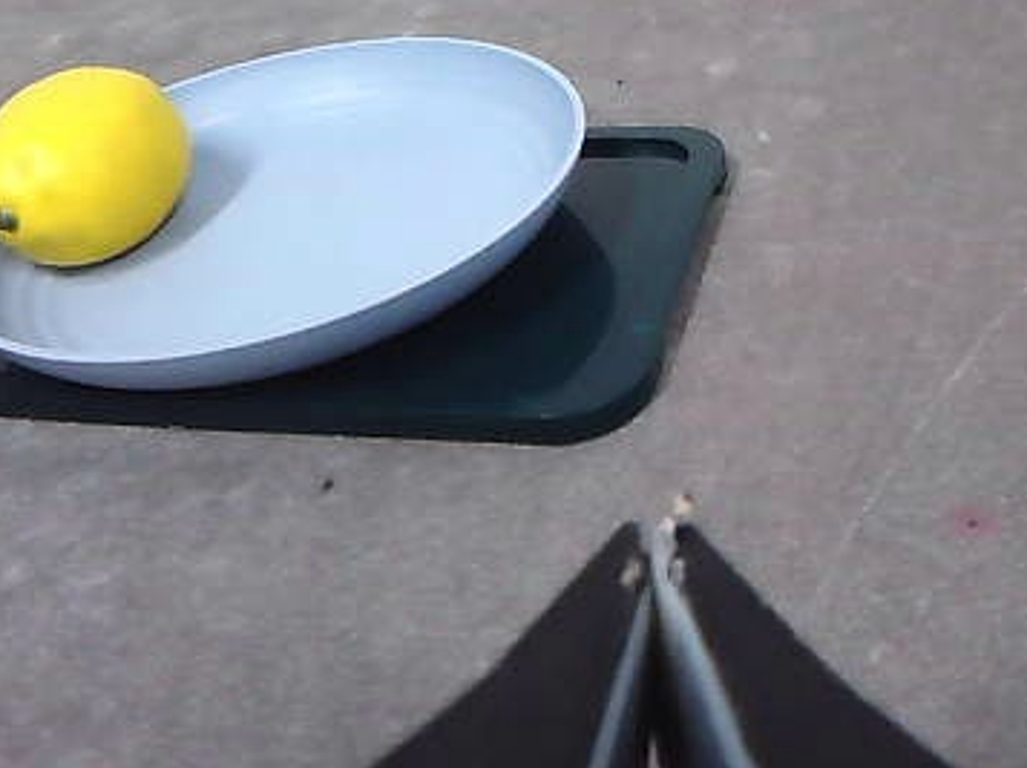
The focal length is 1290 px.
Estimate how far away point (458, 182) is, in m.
0.430
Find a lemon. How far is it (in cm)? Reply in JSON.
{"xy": [79, 165], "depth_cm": 39.1}
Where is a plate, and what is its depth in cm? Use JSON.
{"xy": [375, 174], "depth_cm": 44.4}
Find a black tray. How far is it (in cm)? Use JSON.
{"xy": [548, 355], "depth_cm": 35.7}
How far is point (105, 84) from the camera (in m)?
0.412
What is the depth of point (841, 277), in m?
0.382
